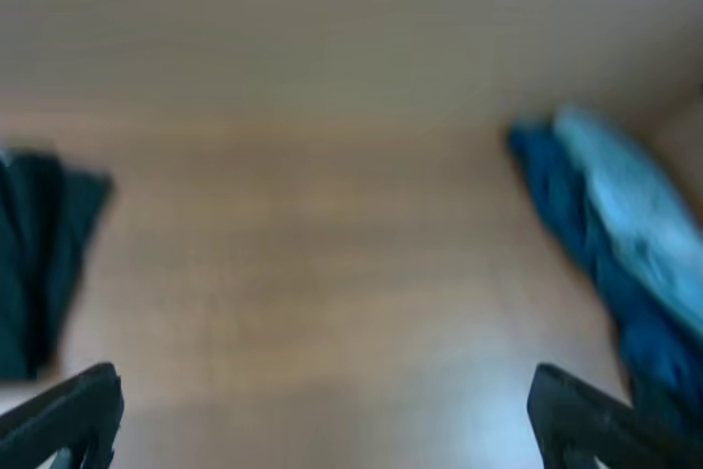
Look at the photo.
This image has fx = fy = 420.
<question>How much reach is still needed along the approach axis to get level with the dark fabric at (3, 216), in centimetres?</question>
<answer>27.9</answer>
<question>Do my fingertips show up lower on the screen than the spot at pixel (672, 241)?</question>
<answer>yes</answer>
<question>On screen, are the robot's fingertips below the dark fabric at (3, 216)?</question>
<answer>yes</answer>
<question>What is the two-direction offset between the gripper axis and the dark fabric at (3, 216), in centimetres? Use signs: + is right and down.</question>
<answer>[-29.8, 8.1]</answer>
